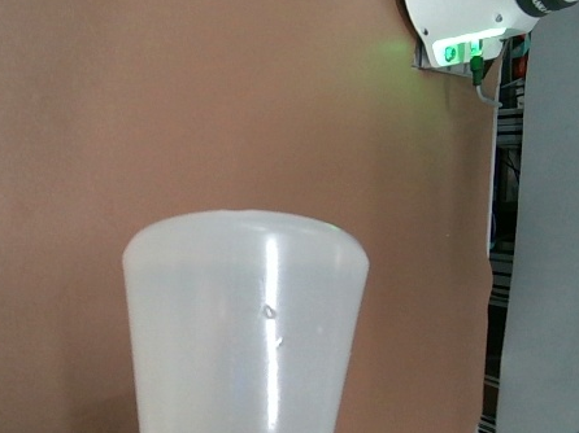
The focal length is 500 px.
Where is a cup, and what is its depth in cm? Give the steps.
Position in the image: (243, 300)
Endpoints: (136, 398), (339, 398)
Size in pixels = 339 − 136 = 203 px
Real size ≈ 5.9 cm
Distance from the camera = focal length × real size ÷ size in pixels = 500 × 5.9 ÷ 203 = 14.5 cm
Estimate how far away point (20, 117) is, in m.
0.320
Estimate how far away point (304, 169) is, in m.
0.485
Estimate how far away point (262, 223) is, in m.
0.138
